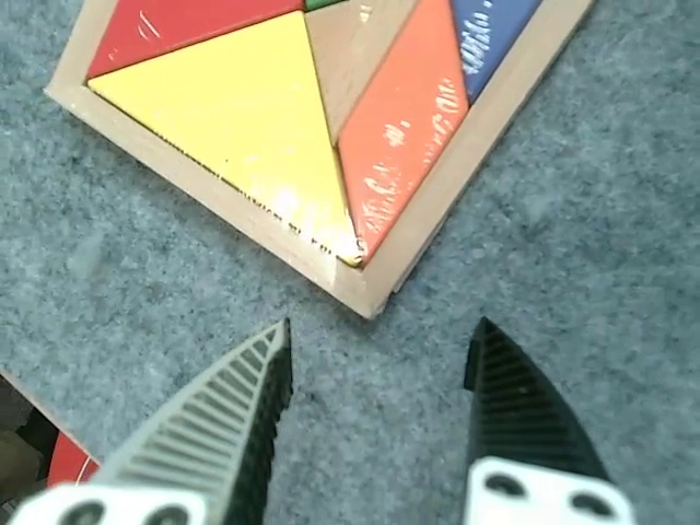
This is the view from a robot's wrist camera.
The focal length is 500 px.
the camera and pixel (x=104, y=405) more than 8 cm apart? yes
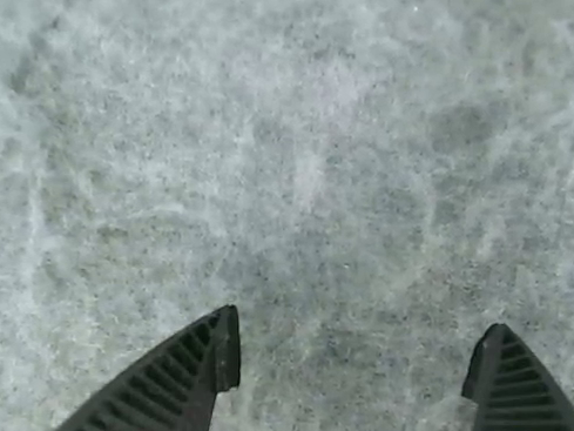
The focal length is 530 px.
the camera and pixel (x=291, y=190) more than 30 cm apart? no
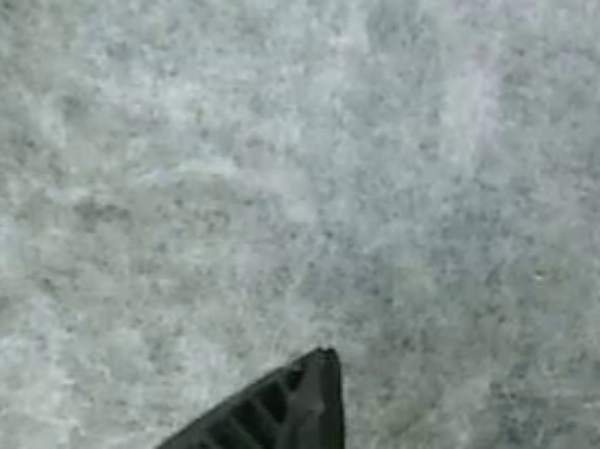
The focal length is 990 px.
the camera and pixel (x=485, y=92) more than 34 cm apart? no
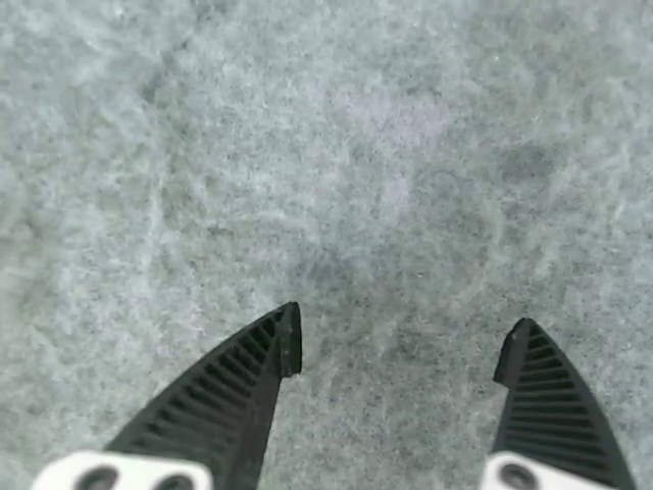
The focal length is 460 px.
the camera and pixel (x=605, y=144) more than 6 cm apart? yes
